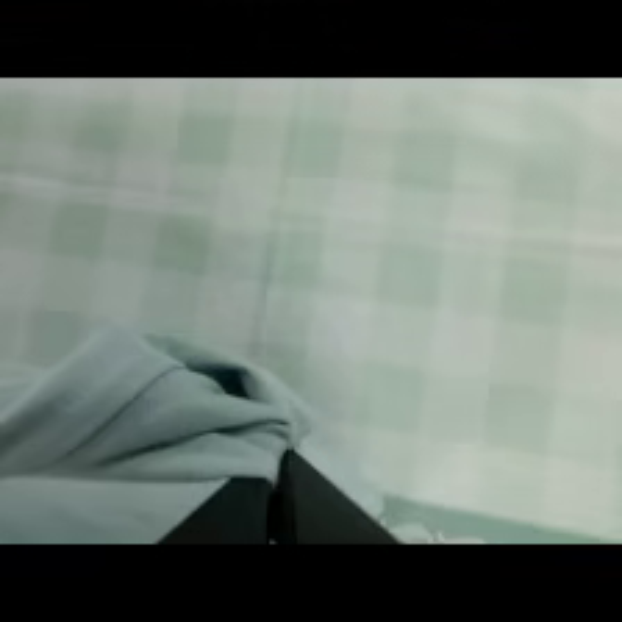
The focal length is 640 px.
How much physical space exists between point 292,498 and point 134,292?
0.33 m

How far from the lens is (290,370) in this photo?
0.43 meters

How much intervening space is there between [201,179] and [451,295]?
0.20m

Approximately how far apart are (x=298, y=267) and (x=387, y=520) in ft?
0.59

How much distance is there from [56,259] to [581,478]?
1.271 feet

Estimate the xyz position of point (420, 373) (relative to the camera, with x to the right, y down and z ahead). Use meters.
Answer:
(0.100, 0.018, 0.421)

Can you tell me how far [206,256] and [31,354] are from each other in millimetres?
146

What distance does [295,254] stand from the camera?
1.469 feet

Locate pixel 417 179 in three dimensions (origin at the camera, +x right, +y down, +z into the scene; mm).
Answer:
(102, -115, 441)

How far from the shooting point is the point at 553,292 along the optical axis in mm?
417

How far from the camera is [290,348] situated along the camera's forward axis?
43.6 centimetres

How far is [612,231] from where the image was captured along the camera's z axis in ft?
1.38

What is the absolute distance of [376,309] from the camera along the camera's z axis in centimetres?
43.2

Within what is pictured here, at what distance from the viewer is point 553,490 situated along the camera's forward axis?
397 mm

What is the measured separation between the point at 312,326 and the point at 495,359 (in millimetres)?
122

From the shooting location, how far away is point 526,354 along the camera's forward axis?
416mm

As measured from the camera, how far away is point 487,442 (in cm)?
40.8

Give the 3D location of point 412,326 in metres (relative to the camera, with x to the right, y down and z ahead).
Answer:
(0.095, -0.013, 0.427)
